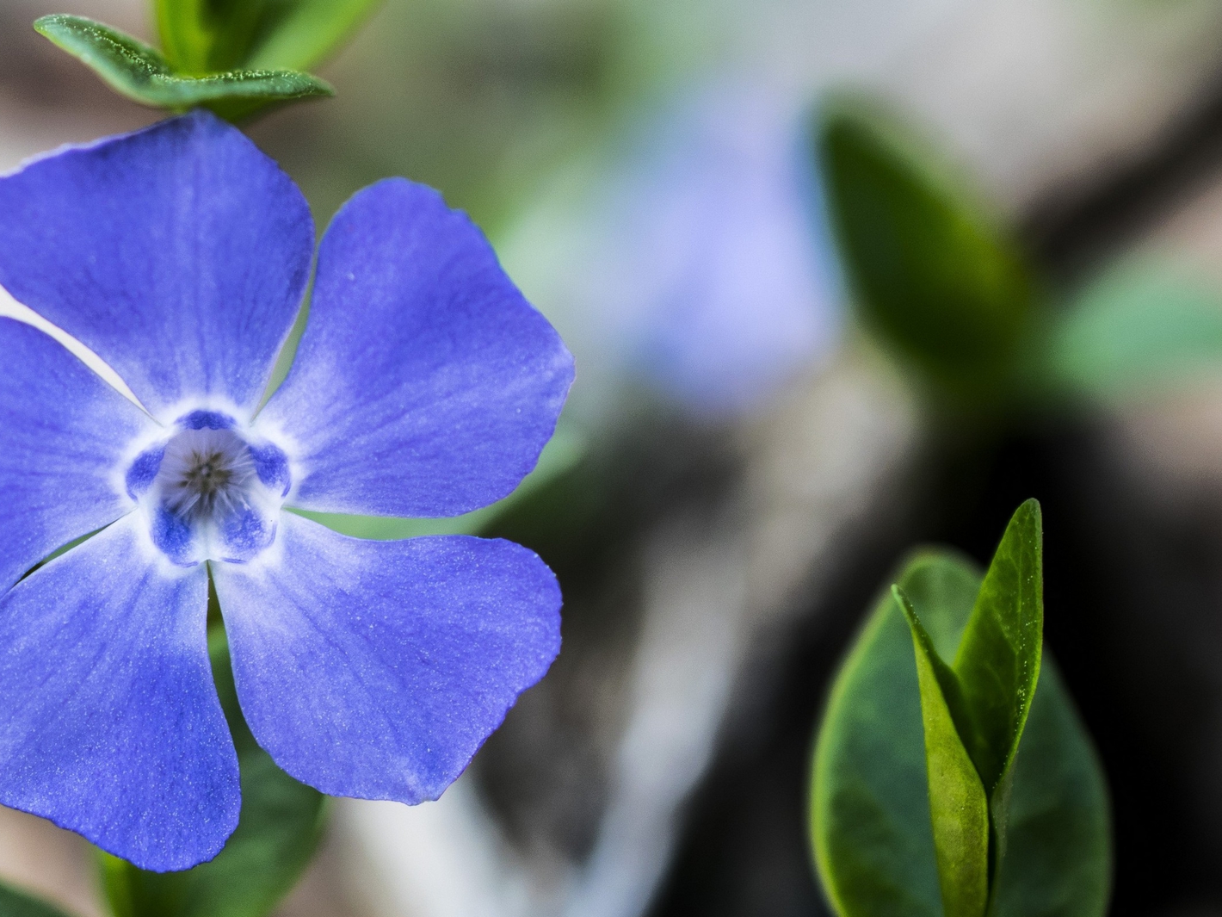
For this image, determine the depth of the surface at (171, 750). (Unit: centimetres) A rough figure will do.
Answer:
9 cm
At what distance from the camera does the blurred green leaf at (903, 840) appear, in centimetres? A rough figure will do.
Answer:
10 cm
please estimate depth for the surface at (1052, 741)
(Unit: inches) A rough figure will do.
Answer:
4 in
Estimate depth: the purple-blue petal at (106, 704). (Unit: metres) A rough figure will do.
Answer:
0.09 m
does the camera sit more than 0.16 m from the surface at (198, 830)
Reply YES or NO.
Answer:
NO
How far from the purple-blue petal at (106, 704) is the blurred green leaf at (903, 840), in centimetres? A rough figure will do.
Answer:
3 cm
